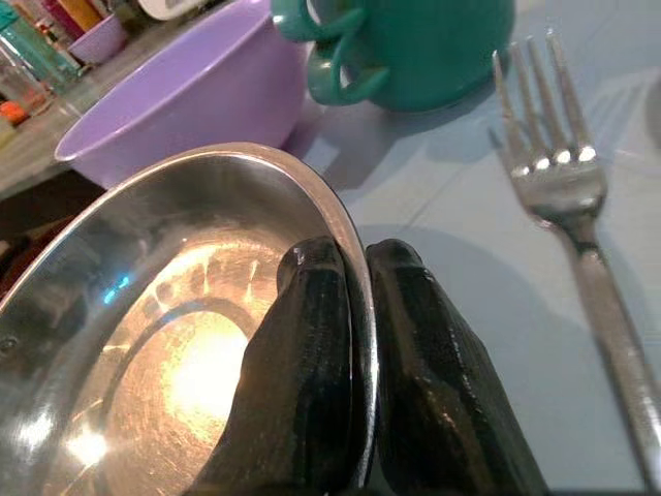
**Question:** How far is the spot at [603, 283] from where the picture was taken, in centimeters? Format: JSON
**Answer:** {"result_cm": 9.5}

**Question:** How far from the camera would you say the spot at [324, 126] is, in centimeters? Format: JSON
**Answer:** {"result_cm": 20.5}

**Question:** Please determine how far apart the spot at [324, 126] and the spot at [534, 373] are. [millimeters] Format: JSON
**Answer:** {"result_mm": 151}

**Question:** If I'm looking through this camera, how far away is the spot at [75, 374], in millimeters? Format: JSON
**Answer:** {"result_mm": 164}

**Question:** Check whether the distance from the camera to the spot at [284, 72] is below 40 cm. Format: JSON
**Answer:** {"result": true}

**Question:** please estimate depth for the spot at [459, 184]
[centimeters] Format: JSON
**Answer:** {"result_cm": 13.8}

